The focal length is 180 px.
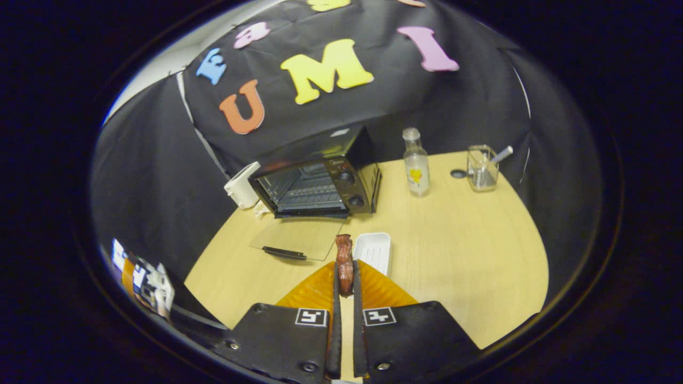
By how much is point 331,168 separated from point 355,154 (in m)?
0.069

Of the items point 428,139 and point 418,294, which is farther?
point 428,139

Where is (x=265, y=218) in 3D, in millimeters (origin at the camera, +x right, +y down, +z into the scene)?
(-311, 105, 641)

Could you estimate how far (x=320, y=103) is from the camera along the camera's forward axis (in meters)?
0.639

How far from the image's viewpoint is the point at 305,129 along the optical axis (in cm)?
73.4

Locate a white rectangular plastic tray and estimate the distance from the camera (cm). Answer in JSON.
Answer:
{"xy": [372, 251], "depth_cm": 33.8}

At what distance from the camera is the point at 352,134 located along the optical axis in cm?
45.0

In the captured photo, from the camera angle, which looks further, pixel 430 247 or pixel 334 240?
pixel 334 240

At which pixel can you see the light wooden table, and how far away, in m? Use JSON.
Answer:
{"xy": [459, 256], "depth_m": 0.258}

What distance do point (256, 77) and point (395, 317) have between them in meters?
0.987

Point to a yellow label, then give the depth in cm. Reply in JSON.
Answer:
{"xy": [417, 176], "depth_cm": 39.3}

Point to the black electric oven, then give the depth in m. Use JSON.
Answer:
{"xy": [319, 176], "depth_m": 0.667}

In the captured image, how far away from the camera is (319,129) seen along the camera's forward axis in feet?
2.372

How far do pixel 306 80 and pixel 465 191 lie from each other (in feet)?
2.510

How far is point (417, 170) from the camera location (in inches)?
15.15

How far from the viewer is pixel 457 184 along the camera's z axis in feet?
1.371

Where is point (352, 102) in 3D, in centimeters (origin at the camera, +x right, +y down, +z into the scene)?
(4.4, -43.6, 61.6)

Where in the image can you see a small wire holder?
(481,169)

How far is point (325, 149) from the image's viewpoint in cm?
40.5

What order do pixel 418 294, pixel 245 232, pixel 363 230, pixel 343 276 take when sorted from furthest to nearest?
1. pixel 245 232
2. pixel 363 230
3. pixel 418 294
4. pixel 343 276

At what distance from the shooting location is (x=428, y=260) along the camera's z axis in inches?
11.15

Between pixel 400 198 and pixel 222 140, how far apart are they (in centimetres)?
106.0
